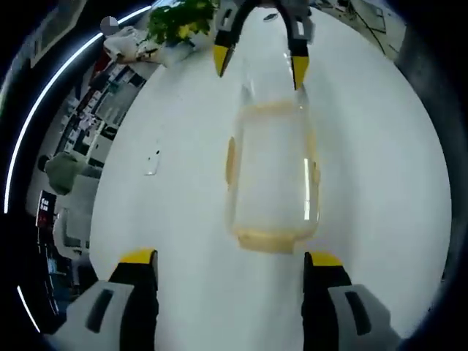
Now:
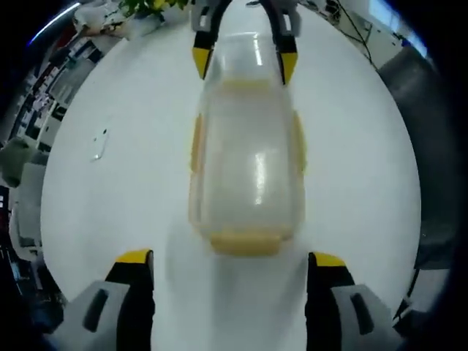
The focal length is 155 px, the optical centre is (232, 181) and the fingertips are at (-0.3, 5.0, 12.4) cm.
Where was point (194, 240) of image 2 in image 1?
[228, 242]
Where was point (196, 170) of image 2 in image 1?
[230, 183]
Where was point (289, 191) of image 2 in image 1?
[305, 197]
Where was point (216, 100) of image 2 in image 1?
[246, 123]
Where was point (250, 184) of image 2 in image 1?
[272, 193]
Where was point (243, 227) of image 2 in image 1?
[265, 229]
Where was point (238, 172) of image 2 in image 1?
[263, 183]
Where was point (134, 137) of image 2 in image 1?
[182, 156]
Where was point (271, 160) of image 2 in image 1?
[290, 171]
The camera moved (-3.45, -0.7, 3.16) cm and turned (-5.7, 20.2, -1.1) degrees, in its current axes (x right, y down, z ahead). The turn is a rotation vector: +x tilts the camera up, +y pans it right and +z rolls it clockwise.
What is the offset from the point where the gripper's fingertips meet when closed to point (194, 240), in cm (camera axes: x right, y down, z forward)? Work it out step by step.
Same point in image 1: (228, 242)
Lens distortion: too large to triangulate
Depth by eye ≈ 14.6 cm
Right of the camera ≈ -3.8 cm
Down from the camera ≈ 6.1 cm
Offset = (right, down, depth) - fingertips = (-3.8, 6.1, 14.6) - (-0.3, 5.0, 12.4) = (-3.5, 1.1, 2.2) cm
Is that point where the fingertips would close? no
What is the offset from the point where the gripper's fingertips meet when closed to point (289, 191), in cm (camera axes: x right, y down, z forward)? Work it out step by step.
Same point in image 1: (305, 197)
Lens distortion: too large to triangulate
Depth by eye ≈ 14.4 cm
Right of the camera ≈ 5.7 cm
Down from the camera ≈ 1.0 cm
Offset = (right, down, depth) - fingertips = (5.7, 1.0, 14.4) - (-0.3, 5.0, 12.4) = (6.0, -4.0, 2.0) cm
Is that point where the fingertips would close? no
